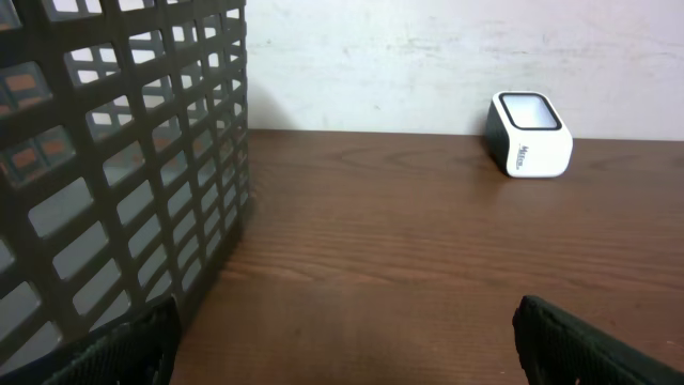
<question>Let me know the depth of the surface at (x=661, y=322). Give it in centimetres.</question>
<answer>29.0 cm</answer>
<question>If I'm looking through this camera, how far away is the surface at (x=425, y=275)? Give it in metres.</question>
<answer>0.333 m</answer>
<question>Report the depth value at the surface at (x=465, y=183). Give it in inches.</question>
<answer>18.6 in</answer>
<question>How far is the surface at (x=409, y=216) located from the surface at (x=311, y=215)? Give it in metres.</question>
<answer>0.116 m</answer>
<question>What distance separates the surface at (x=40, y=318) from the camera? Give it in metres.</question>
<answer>0.133 m</answer>
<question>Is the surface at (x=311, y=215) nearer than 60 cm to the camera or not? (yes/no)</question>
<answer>yes</answer>
